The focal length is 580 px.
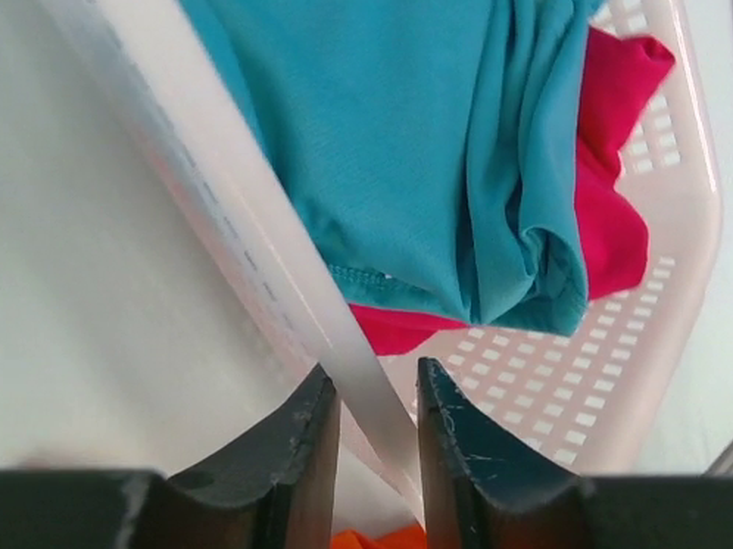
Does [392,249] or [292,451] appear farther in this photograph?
[392,249]

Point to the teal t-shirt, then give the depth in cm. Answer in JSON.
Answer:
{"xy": [395, 91], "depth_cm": 18.6}

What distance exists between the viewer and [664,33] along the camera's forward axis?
250 mm

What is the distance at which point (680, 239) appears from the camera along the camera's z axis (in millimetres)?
268

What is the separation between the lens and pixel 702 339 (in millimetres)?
511

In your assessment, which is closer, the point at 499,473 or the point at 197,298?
the point at 499,473

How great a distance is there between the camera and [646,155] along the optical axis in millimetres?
280

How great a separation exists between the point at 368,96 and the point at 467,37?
4.5 cm

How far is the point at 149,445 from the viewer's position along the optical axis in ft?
0.779

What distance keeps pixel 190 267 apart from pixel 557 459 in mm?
168

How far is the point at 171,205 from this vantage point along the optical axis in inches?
9.44

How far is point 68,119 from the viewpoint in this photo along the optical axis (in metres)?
0.217

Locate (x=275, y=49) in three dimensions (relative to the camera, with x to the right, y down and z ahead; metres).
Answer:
(-0.027, -0.067, 0.176)

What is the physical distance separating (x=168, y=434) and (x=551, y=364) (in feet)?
0.543

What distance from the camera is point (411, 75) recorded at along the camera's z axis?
0.189 meters

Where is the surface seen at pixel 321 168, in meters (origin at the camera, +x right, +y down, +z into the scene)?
(-0.013, -0.031, 0.173)

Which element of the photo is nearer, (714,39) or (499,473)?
(499,473)

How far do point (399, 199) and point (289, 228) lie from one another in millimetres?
71
